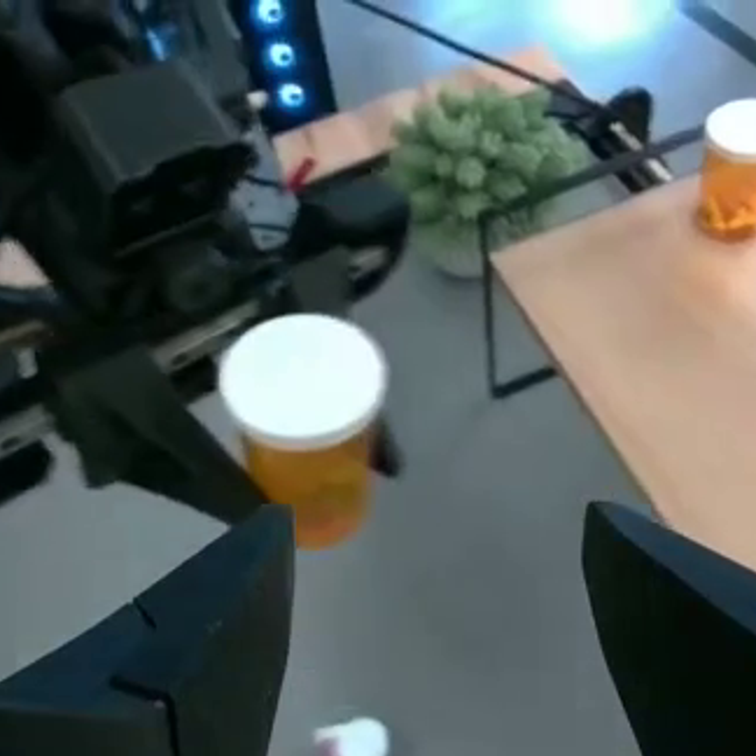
Hauling the small bottle seen at (754, 124) over to the white cap seen at (304, 374), which side of the small bottle seen at (754, 124) is the leading side, left or right?
left
If I'm facing the camera, should I look to my left or right of the white cap seen at (304, 374) to find the small bottle seen at (754, 124)?
left
Pulled directly away from the camera, would the small bottle seen at (754, 124) lead the way ahead of the white cap seen at (304, 374)?
yes
If the white cap seen at (304, 374) and the small bottle seen at (754, 124) swapped places, would the white cap seen at (304, 374) end up farther from the camera than it is now?
yes
